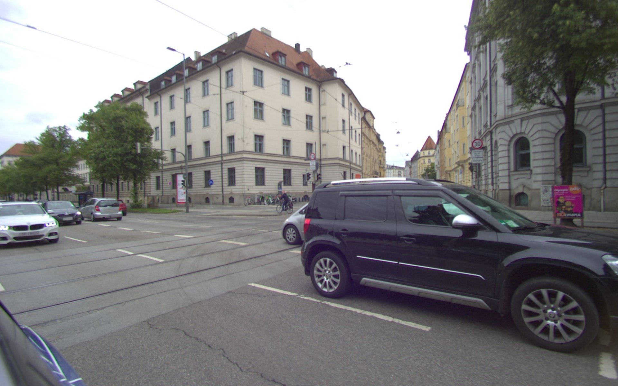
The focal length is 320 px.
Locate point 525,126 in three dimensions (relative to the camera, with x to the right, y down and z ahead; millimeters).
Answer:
(14394, -4125, 20896)

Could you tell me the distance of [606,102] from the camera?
58.0ft

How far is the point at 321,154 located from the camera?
5028cm

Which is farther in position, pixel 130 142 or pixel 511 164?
pixel 130 142

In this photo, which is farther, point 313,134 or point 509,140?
point 313,134

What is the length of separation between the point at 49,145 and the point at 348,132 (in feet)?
189

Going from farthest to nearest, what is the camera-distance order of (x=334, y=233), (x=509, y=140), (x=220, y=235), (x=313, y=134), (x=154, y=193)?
(x=154, y=193)
(x=313, y=134)
(x=509, y=140)
(x=220, y=235)
(x=334, y=233)

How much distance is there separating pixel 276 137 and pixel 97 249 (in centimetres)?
3435

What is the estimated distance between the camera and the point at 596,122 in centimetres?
1828

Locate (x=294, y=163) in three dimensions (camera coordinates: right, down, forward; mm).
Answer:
(-1476, -3955, 45987)

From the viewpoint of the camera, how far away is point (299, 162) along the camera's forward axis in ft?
154

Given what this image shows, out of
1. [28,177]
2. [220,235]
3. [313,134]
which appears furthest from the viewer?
[28,177]

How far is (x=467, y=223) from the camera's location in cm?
421

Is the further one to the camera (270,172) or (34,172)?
(34,172)

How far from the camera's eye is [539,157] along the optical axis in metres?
20.1

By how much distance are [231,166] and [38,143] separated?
46.6 metres

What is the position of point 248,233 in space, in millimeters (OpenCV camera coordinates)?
(-2316, 1701, 13467)

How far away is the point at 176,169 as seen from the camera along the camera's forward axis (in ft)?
164

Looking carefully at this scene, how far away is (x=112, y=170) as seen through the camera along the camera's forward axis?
35.5 m

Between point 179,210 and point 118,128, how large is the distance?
1188 centimetres

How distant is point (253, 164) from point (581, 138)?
31.5 meters

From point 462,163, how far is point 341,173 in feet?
57.1

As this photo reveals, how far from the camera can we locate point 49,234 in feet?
38.2
